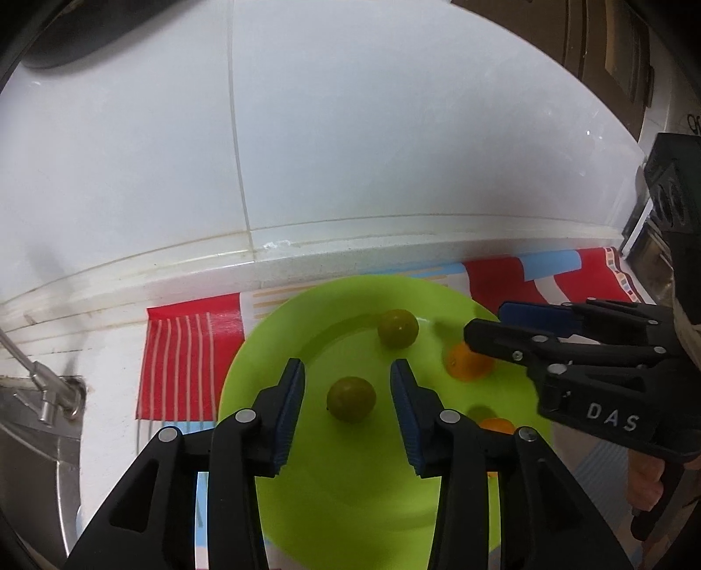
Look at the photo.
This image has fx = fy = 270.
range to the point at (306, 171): 16.9 cm
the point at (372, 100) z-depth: 14.0 cm
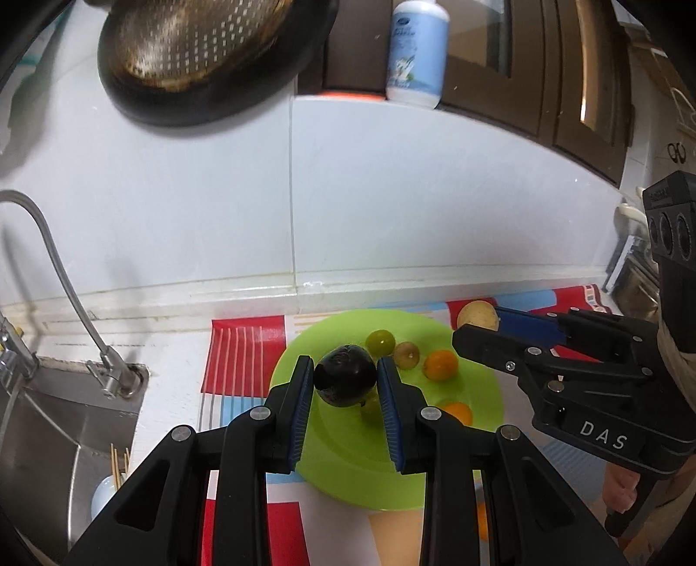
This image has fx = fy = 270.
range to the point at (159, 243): 23.8 cm
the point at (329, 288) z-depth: 30.8 cm
